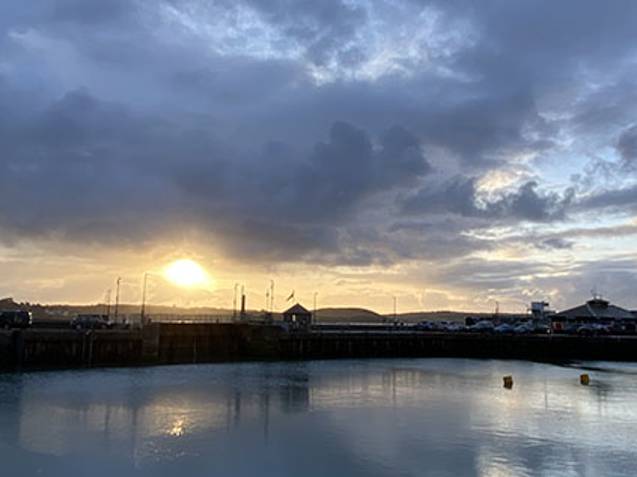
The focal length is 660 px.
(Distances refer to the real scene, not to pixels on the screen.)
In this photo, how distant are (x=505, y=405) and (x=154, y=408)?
23889 mm

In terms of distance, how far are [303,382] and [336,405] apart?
498 inches

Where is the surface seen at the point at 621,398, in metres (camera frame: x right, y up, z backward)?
(24.03, -12.68, -50.52)

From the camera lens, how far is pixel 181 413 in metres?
42.0

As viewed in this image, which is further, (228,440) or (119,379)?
(119,379)

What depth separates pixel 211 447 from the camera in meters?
32.0

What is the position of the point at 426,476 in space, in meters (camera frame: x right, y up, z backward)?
(4.45, -9.56, -26.28)

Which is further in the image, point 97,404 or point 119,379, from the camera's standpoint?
point 119,379

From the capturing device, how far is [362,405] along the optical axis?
45761 millimetres

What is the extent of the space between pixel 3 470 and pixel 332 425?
17.4m

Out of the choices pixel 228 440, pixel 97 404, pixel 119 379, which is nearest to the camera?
pixel 228 440

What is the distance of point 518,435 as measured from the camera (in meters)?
35.2

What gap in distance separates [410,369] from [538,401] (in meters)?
25.0

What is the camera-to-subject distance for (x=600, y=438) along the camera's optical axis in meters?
34.6

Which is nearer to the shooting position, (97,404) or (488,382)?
(97,404)

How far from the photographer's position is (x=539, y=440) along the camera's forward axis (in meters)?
34.0

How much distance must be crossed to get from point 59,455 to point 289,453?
9.95 m

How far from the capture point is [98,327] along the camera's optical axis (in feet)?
258

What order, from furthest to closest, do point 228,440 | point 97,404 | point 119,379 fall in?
point 119,379
point 97,404
point 228,440

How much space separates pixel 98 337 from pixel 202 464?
140 ft

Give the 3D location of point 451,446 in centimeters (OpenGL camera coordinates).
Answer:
(665, -1028, -3222)

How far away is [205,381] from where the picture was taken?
58.2 meters

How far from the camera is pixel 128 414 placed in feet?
134
